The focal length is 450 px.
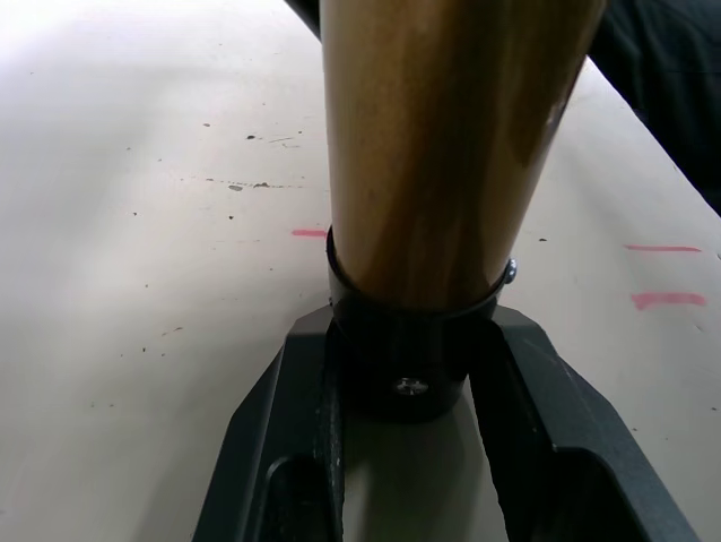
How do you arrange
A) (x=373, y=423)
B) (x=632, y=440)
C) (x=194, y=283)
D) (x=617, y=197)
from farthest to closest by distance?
(x=617, y=197), (x=194, y=283), (x=373, y=423), (x=632, y=440)

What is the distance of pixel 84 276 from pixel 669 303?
0.501ft

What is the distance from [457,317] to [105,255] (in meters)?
0.10

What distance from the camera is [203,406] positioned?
88 millimetres

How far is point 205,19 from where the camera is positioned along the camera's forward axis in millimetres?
229

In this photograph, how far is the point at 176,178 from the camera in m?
0.14

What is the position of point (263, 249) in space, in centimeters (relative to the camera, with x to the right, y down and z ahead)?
(-2.6, -0.6, 12.0)

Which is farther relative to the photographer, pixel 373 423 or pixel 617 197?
pixel 617 197

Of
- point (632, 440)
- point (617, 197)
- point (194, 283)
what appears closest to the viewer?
point (632, 440)

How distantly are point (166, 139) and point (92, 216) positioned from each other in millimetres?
44

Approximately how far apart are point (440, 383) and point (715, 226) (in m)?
0.12

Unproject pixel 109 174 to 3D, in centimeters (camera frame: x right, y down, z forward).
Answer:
(-8.0, -3.1, 14.0)

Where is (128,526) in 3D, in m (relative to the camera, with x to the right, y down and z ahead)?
(-0.039, 0.043, 0.074)

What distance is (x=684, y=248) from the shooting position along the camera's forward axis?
13.5 centimetres

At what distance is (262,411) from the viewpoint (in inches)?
2.51

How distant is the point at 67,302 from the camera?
10.4cm

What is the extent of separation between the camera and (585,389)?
64 mm

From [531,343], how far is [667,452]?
4.5cm

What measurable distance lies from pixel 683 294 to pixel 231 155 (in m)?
0.14

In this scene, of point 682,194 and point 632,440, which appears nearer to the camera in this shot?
point 632,440

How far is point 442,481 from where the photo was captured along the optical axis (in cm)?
8.3

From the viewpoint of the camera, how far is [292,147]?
0.16 m

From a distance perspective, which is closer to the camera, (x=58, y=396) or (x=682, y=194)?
(x=58, y=396)
